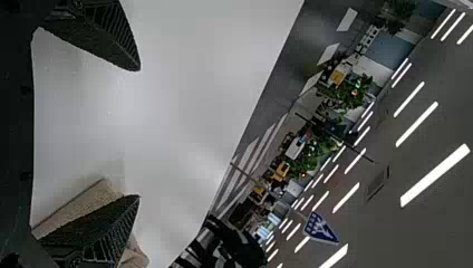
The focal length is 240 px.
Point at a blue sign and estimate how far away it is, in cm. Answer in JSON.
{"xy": [320, 229], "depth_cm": 324.9}
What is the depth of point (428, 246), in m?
2.791
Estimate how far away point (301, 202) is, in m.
7.779
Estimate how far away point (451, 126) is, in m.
3.877
